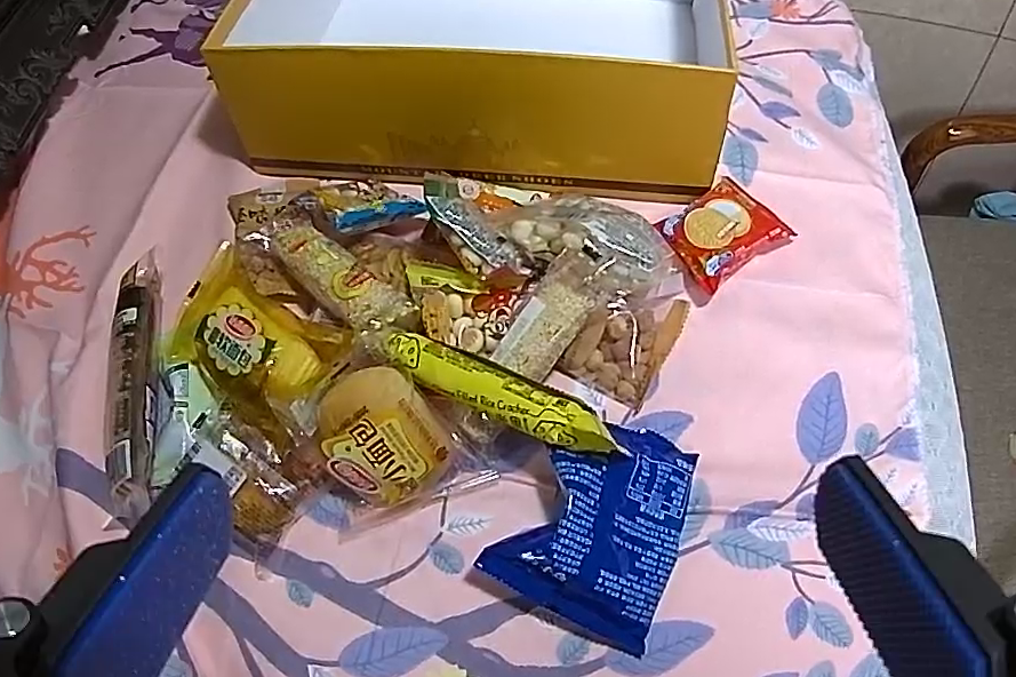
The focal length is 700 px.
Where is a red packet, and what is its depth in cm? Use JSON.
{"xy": [724, 233], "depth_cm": 41.9}
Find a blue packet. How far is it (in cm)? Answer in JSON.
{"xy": [604, 536], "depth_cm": 31.3}
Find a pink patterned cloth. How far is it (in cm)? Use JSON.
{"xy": [809, 342], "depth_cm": 40.1}
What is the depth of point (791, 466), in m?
0.358
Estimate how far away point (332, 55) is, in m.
0.382
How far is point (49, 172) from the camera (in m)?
0.493
